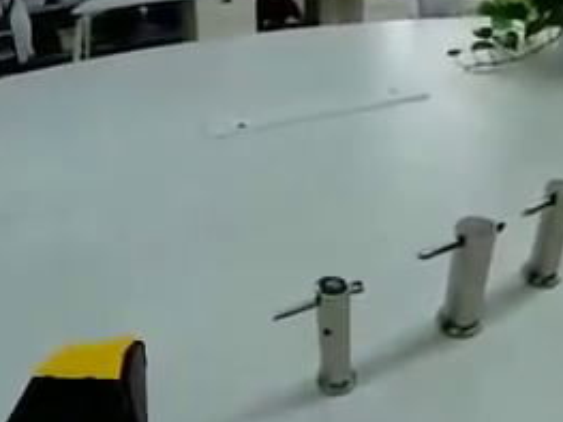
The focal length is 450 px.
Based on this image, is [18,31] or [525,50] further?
[18,31]

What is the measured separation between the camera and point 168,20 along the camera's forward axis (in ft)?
12.913

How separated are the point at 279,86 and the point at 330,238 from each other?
37.7 centimetres

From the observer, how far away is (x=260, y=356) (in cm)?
22.4

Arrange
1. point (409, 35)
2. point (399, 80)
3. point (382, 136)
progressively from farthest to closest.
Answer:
point (409, 35) → point (399, 80) → point (382, 136)

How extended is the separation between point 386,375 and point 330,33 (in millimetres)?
937

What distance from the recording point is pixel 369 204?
342 mm

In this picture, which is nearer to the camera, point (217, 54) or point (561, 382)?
point (561, 382)

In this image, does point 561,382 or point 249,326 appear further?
point 249,326

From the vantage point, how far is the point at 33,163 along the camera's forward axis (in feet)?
1.458

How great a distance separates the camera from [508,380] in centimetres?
19.0

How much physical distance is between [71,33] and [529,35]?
496.2 centimetres

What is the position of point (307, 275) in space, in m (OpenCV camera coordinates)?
(0.015, 0.040, 0.279)

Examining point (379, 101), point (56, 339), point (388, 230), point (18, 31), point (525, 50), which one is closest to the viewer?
point (56, 339)

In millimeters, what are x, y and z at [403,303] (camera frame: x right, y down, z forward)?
(68, 54, 249)

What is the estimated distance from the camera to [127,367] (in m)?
0.100

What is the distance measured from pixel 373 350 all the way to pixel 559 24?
2.317 feet

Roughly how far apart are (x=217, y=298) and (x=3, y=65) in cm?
462.5

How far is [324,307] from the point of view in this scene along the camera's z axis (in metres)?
0.174

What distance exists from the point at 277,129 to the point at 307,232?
0.198 m

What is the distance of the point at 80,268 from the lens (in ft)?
0.956

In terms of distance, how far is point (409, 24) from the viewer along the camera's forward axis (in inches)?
43.80

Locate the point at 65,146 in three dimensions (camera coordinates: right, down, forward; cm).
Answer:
(-25.3, -6.5, 48.0)
